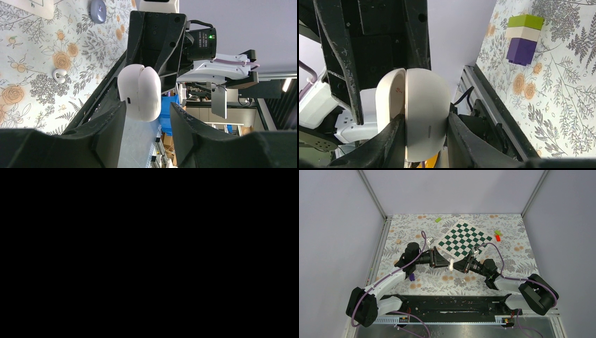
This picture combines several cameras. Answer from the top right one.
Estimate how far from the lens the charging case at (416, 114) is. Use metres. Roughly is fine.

about 0.12 m

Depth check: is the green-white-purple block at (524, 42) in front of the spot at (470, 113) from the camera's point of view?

yes

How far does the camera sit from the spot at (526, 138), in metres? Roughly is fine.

about 0.38 m

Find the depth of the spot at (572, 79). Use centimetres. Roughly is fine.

about 31 cm

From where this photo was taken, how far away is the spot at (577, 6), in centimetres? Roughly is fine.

about 33 cm

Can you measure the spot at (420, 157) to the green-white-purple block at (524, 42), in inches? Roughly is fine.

about 13 in

